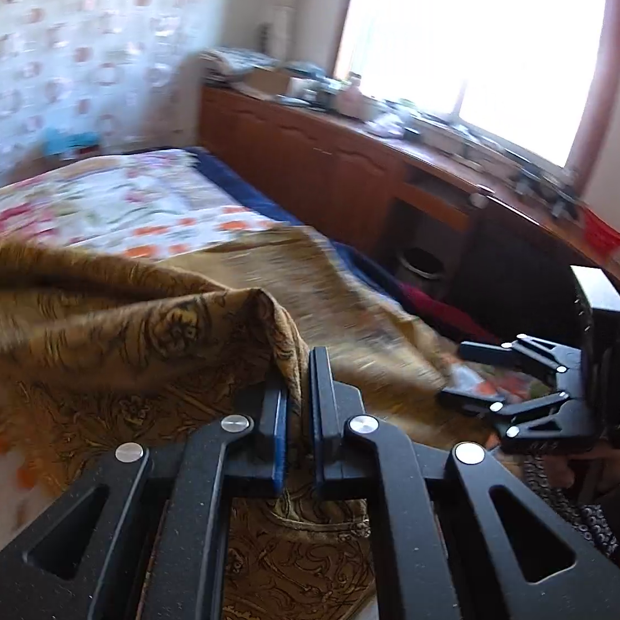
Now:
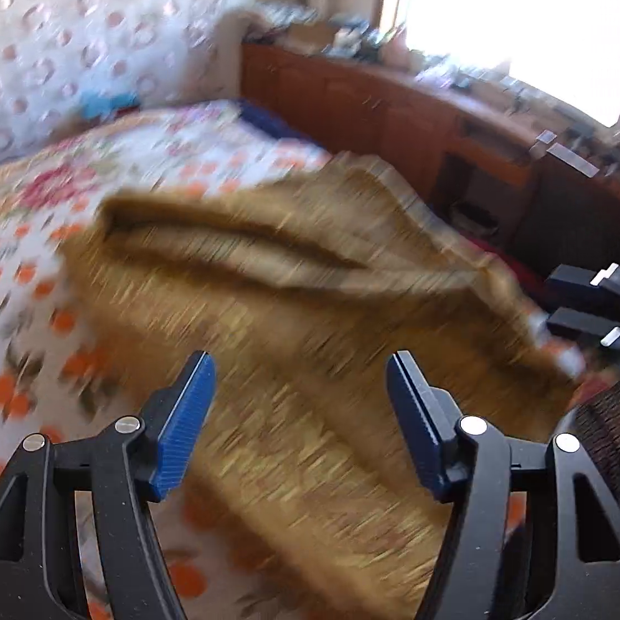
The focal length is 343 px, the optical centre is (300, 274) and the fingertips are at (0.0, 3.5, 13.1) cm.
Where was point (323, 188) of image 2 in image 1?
[262, 253]
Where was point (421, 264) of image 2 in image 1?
[348, 324]
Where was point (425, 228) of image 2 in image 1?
[353, 290]
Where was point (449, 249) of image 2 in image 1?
[376, 308]
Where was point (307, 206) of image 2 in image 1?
[245, 272]
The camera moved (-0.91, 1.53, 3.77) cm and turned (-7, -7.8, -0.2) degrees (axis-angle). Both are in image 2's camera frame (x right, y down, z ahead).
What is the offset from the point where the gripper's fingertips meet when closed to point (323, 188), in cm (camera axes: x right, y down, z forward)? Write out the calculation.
Match in image 1: (262, 253)
Lens distortion: too large to triangulate
Depth by eye ≈ 32.0 cm
Right of the camera ≈ 2.2 cm
Down from the camera ≈ -8.2 cm
From the fingertips = (right, down, depth) − fingertips = (2.2, -8.2, 32.0) − (0.0, 3.5, 13.1) = (2.2, -11.7, 18.9) cm
Between the fingers? no
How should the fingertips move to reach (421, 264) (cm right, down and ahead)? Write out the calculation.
Match in image 1: (348, 324)
Lens distortion: too large to triangulate
Depth by eye ≈ 25.1 cm
Right of the camera ≈ 9.2 cm
Down from the camera ≈ -0.8 cm
From the fingertips = (right, down, depth) − fingertips = (9.2, -0.8, 25.1) − (0.0, 3.5, 13.1) = (9.2, -4.3, 12.0) cm
Between the fingers? no
